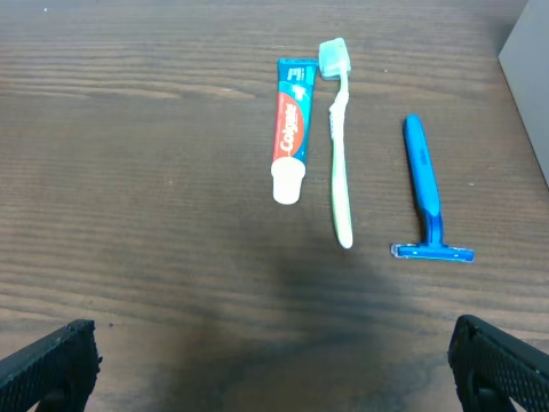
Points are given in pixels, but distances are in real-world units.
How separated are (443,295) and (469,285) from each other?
0.017 m

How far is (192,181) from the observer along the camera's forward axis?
0.251m

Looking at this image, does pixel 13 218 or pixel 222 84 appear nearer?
pixel 13 218

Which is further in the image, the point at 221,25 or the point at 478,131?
the point at 221,25

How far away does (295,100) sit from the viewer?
269 millimetres

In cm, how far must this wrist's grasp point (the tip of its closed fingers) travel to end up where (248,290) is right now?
11.5

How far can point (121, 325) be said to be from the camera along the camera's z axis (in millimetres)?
198

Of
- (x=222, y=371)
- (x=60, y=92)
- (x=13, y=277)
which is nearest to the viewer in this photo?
(x=222, y=371)

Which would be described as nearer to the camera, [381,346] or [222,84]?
[381,346]

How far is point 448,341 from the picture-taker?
8.5cm

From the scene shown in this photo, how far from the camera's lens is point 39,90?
1.011 ft

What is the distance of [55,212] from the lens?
0.240 m

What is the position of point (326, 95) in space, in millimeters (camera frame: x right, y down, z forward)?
(41, -88, 296)

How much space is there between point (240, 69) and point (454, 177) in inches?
7.52

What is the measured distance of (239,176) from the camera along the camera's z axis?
0.253 meters

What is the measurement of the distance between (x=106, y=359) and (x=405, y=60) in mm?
314

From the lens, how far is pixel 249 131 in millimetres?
276

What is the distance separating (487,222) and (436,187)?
0.039 m

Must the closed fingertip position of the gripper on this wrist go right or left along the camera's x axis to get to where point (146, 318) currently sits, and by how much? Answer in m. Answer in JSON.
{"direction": "left", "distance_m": 0.066}

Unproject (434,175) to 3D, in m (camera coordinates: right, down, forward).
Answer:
(0.106, -0.020, 0.249)

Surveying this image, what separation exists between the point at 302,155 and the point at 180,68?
15.4 cm

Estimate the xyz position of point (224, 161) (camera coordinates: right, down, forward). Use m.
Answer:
(-0.035, -0.031, 0.260)

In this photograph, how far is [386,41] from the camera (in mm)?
334

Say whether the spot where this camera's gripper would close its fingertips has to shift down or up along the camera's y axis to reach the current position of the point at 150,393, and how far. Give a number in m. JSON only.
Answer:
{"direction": "down", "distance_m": 0.058}

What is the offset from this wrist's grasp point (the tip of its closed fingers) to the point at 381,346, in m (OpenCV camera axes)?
(0.058, 0.038, 0.095)

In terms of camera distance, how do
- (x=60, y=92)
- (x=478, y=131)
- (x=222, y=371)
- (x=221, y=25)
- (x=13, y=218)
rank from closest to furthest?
1. (x=222, y=371)
2. (x=13, y=218)
3. (x=478, y=131)
4. (x=60, y=92)
5. (x=221, y=25)

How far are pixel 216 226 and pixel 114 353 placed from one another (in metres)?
0.090
